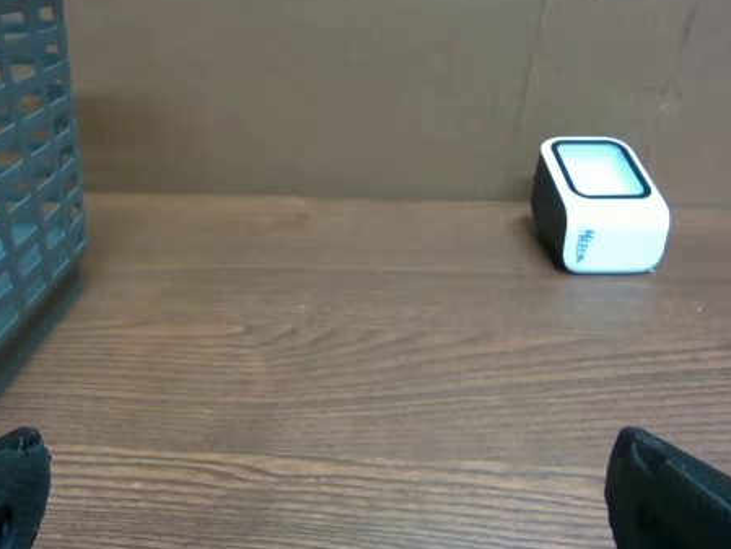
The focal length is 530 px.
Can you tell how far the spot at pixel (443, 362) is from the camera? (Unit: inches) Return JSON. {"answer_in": 14.8}
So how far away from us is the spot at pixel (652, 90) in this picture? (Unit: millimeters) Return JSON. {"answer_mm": 572}
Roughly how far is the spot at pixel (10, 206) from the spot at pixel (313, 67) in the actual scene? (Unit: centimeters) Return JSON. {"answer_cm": 35.2}
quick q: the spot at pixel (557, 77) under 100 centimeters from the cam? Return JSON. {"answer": true}
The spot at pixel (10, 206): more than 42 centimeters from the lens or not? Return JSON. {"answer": false}
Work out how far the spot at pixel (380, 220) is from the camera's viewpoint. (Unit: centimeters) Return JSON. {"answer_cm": 57.2}
